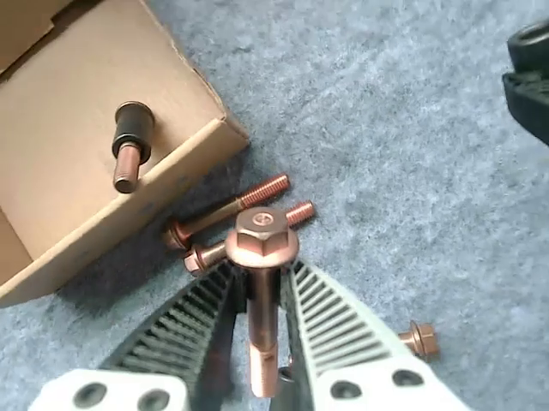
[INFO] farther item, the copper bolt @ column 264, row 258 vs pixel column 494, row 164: pixel column 494, row 164
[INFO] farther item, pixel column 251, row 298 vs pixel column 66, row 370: pixel column 66, row 370
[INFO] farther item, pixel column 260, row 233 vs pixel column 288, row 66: pixel column 288, row 66
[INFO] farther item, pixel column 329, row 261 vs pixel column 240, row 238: pixel column 329, row 261
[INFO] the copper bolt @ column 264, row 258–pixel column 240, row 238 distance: 0.009 metres
